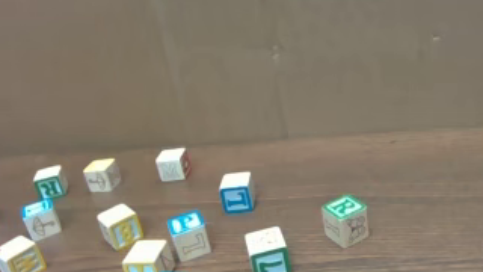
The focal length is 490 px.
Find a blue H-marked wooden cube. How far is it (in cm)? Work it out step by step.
Location: (236, 189)
Edges: (235, 174), (239, 212)
Apparent span = sqrt((239 - 235)^2 + (212 - 174)^2) = 38 px
Actual span: about 3.8 cm
Distance from the camera = focal length * actual span / apparent span = 490 * 3.8 / 38 = 49.0 cm
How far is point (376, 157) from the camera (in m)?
0.564
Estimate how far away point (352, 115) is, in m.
0.622
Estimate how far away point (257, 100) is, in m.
0.644
